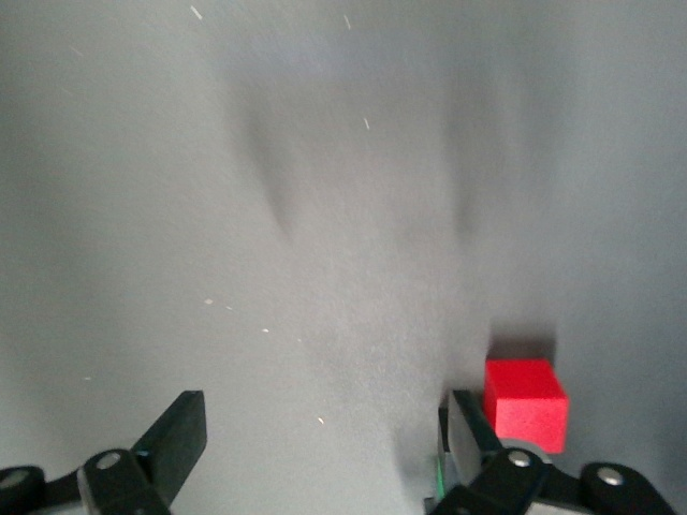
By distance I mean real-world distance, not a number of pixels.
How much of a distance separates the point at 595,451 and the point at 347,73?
0.262 metres

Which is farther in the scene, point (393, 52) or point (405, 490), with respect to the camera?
point (405, 490)

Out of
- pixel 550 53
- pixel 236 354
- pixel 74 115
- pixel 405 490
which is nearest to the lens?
pixel 550 53

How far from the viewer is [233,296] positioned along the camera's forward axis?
0.779ft

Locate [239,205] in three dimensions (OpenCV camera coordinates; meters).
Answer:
(-0.056, -0.028, 0.219)

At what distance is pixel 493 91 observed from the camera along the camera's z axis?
0.191 m

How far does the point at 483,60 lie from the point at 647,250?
0.418 feet

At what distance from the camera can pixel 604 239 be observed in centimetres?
21.0

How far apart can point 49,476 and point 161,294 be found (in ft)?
0.599

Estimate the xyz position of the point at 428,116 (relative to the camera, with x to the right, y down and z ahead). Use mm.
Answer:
(39, -68, 197)

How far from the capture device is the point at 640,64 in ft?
0.599

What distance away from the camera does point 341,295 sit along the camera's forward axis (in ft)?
0.760

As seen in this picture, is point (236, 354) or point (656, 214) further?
point (236, 354)

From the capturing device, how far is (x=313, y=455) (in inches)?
10.63

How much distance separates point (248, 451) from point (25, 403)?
0.506 ft

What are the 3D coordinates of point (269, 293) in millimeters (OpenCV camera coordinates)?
(-43, 19, 235)

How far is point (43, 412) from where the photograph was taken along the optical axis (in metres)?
0.278

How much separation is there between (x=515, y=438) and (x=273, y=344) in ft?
0.459

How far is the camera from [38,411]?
0.278 m

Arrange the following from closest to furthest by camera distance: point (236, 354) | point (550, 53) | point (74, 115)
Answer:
point (550, 53) < point (74, 115) < point (236, 354)

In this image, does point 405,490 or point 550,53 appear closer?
point 550,53

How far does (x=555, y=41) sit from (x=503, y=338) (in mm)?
150

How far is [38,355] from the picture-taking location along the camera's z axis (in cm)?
26.2
